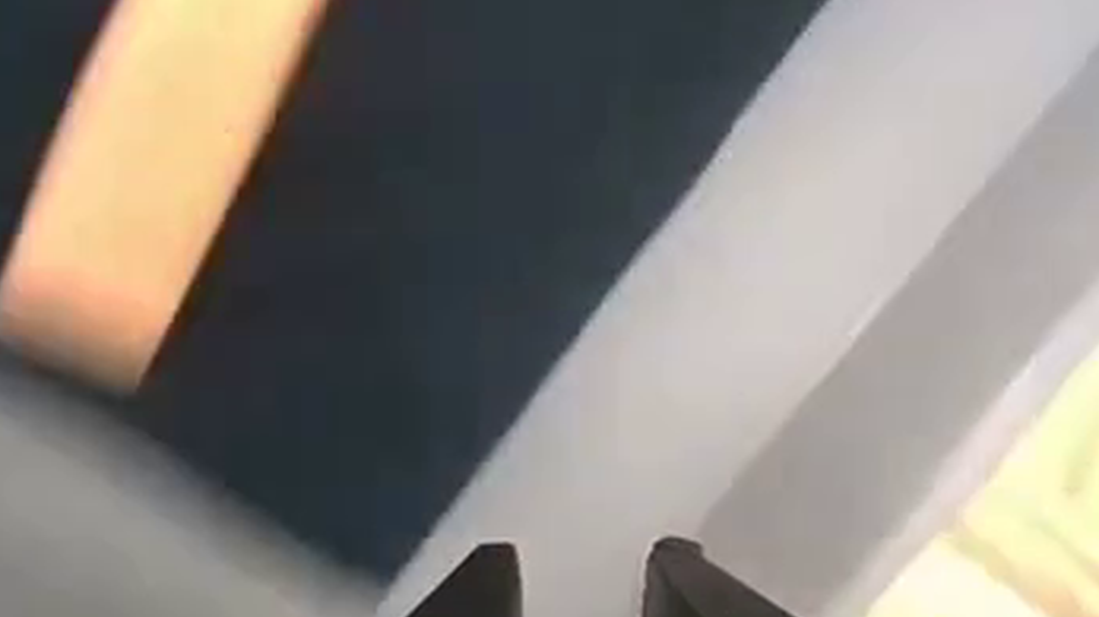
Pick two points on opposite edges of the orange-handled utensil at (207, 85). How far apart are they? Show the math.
Actual size ≈ 1.9 cm
Endpoints: (100, 32), (272, 118)
Size in the image = √((272 - 100)² + (118 - 32)²) = 192 px
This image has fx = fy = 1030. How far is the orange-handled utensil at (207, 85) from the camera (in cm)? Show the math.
Depth = focal length · actual size / size in the image = 1030 · 1.9 / 192 = 10.2 cm
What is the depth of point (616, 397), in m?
0.158
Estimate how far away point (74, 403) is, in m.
0.133
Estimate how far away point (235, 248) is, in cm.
13.0
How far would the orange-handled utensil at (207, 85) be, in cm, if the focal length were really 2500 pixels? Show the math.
Depth = focal length · actual size / size in the image = 2500 · 1.9 / 192 = 24.7 cm
